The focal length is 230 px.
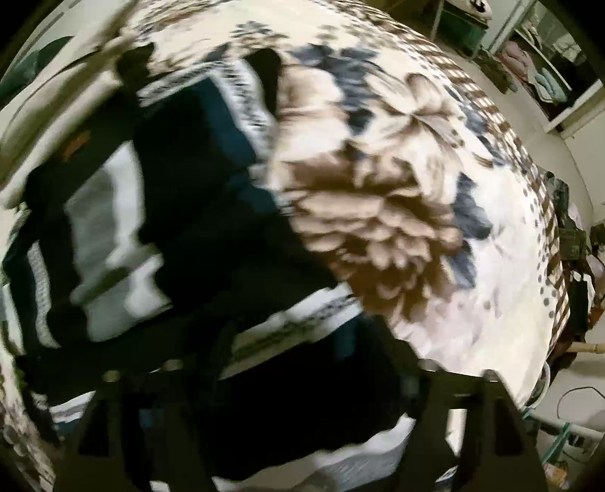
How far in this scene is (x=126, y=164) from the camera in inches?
3.83

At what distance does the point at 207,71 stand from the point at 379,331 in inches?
6.77

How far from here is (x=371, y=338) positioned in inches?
3.31

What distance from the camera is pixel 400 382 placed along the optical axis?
6.4 cm

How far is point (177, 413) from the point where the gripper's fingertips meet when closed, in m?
0.09

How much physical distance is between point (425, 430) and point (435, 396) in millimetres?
16

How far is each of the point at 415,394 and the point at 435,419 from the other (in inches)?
0.53

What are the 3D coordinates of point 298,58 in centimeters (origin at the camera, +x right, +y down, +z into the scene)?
(-0.1, -13.0, 11.0)

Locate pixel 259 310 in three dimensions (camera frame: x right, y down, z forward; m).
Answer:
(-0.018, 0.022, 0.099)

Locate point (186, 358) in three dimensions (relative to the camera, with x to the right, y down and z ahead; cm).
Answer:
(-4.0, 3.5, 7.0)

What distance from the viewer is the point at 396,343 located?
0.259 feet

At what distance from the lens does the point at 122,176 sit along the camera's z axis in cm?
9.7

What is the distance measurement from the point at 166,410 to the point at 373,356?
7.4 centimetres

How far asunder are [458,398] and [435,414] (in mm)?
16

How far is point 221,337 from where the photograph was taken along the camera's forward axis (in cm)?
7.9

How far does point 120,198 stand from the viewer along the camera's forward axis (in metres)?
0.10

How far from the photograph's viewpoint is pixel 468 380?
62 mm

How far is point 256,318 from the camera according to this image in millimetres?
97
